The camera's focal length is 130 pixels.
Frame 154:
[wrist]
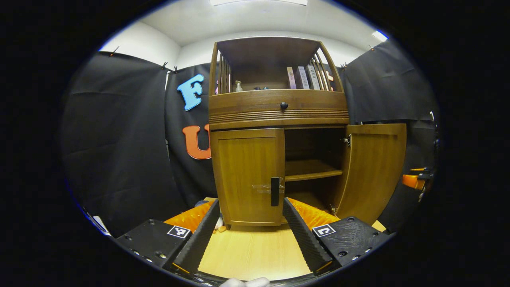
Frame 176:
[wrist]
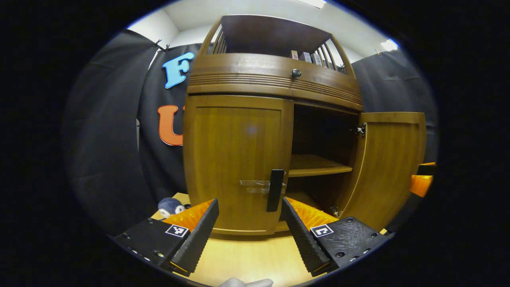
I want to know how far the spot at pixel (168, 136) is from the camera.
around 66.2 cm
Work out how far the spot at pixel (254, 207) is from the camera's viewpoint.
around 31.2 cm
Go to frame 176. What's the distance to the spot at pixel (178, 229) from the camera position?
around 6.3 cm
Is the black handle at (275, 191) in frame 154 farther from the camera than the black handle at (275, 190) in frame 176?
yes
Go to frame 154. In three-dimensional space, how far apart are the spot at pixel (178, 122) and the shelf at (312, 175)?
around 99.0 cm
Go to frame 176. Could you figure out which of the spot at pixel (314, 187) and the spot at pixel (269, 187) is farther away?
the spot at pixel (314, 187)
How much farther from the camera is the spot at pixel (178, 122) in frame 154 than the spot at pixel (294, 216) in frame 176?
76.8 cm
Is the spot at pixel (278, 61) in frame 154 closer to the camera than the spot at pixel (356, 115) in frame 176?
no
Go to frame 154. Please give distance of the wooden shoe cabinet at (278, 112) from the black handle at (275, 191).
around 31.5 cm
